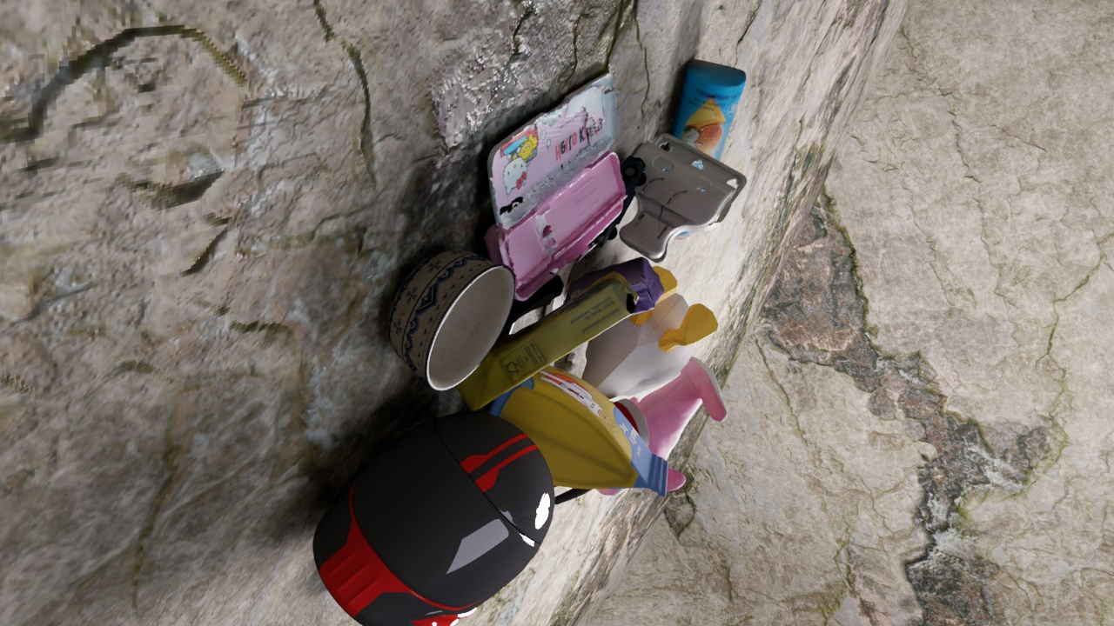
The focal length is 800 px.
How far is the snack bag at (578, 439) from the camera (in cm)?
90.5
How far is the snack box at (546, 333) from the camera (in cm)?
76.3
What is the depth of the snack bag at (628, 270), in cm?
92.8
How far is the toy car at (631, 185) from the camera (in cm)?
90.3
